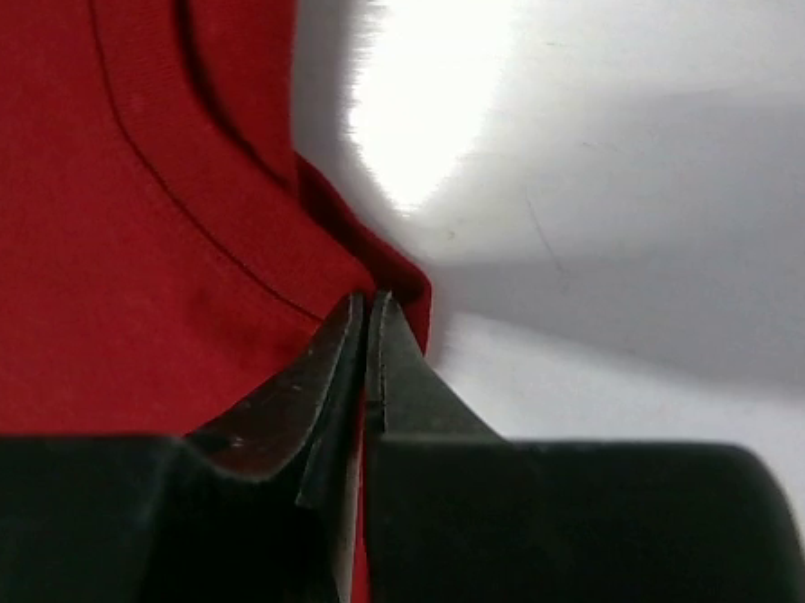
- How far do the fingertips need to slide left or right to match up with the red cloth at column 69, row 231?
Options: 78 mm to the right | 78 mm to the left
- 78 mm to the left
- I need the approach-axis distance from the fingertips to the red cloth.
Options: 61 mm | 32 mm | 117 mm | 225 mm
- 32 mm
